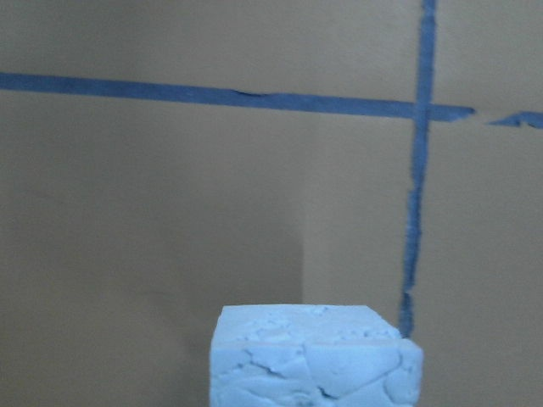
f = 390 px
How far is pixel (440,393) from me, looking through this camera? 227 mm
What's the camera's distance to pixel (69,60)? 229 mm
What depth does the camera see pixel (21,280) at? 222 mm
